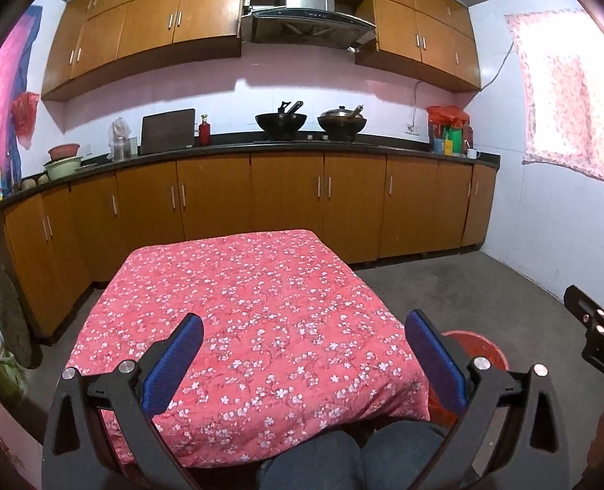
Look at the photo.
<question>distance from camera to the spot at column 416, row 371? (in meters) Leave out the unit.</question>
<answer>0.27</answer>
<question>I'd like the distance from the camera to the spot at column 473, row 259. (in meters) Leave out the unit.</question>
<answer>1.63</answer>
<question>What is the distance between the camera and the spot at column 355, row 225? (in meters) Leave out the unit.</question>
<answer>1.39</answer>
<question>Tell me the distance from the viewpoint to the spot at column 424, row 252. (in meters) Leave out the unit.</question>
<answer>1.63</answer>
